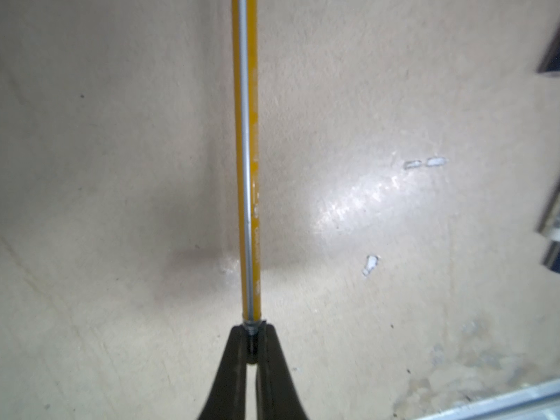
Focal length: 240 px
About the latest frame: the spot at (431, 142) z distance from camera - 10 centimetres
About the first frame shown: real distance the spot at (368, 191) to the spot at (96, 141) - 12 centimetres
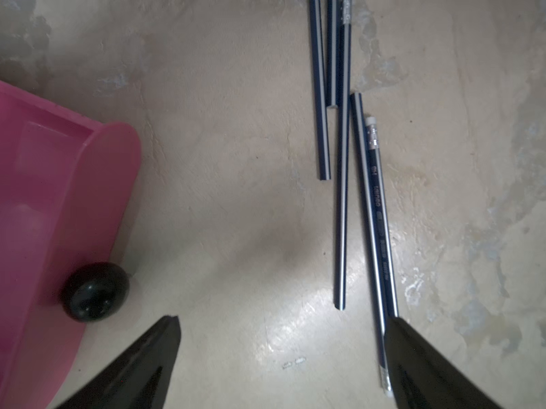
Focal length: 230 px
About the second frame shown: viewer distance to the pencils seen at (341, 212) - 15 centimetres
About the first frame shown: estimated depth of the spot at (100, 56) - 8 centimetres
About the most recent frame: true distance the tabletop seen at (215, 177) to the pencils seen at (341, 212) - 8 centimetres
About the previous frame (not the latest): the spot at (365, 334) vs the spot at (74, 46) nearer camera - the spot at (74, 46)
